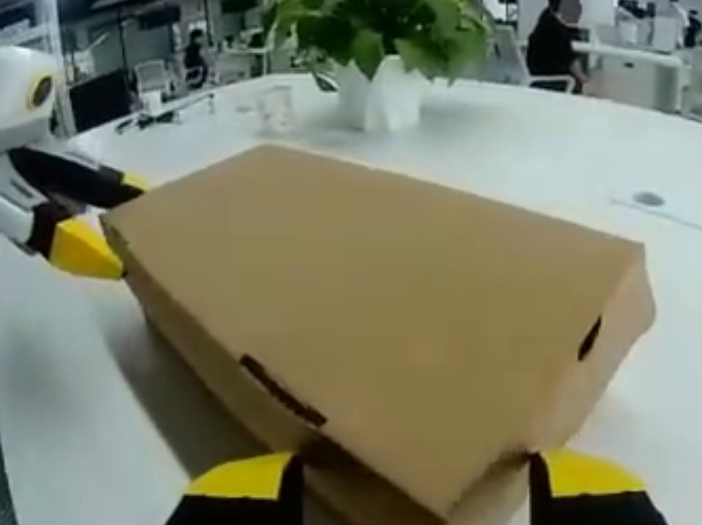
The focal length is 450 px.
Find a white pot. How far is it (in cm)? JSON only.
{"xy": [382, 102], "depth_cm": 69.4}
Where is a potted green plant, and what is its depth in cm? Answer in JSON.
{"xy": [393, 26], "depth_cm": 59.1}
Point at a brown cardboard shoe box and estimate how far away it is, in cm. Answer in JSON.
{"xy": [431, 332], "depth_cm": 13.9}
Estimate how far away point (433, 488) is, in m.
0.092
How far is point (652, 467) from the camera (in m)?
0.179
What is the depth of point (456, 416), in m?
0.110
